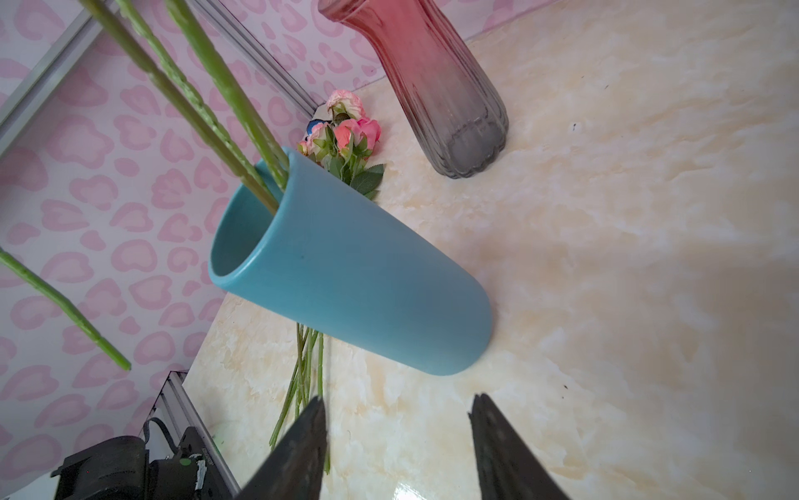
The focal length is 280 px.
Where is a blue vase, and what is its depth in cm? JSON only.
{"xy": [328, 263], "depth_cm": 13.1}
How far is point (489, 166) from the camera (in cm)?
33.6
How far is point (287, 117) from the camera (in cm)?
79.8
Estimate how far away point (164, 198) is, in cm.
61.5
